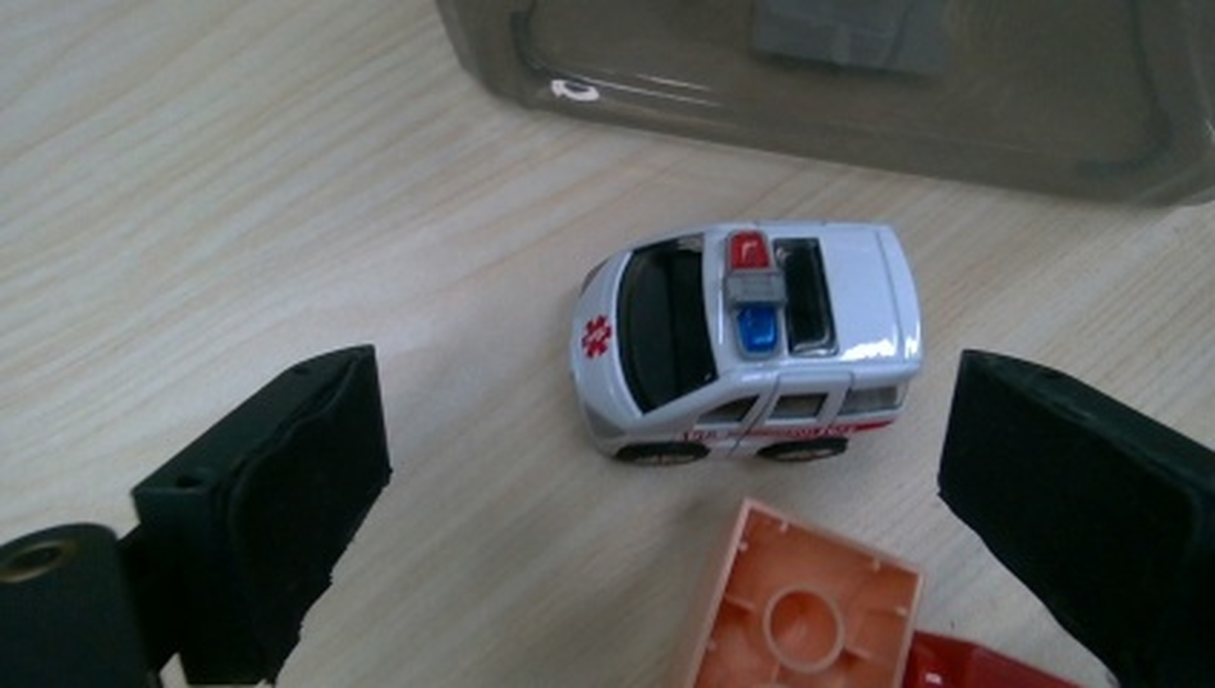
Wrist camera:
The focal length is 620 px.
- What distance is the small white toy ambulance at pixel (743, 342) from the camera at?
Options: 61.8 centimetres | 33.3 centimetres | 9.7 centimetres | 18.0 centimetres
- 9.7 centimetres
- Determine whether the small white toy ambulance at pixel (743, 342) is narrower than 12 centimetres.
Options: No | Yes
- Yes
